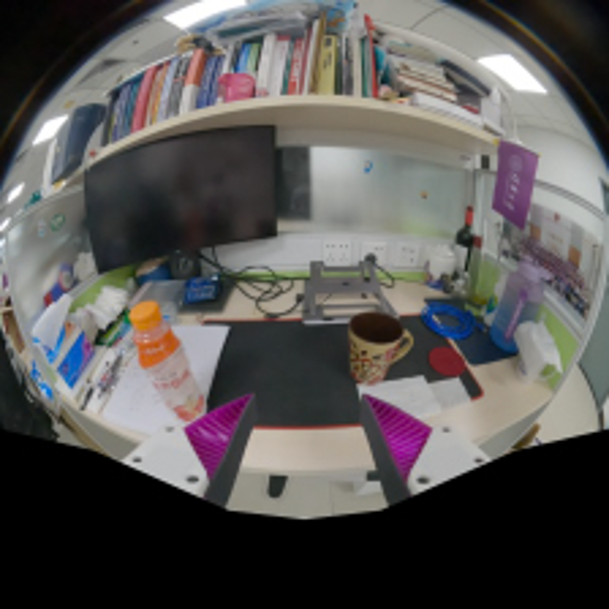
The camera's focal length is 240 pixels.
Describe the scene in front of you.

You are facing an office desk with a dark mat, a patterned mug, a bottle with an orange cap and some papers on it. A black monitor and a grey stand are towards the back, with cables between them. Above the desk is a long shelf packed with books.

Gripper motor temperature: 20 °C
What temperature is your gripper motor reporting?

My gripper motor is reporting 20 °C.

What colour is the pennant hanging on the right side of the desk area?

The pennant is purple.

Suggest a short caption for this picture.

A cluttered office desk beneath a bookshelf

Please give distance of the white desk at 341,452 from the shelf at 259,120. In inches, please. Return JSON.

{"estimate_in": 26.2}

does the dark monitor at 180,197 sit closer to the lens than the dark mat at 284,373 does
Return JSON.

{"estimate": false}

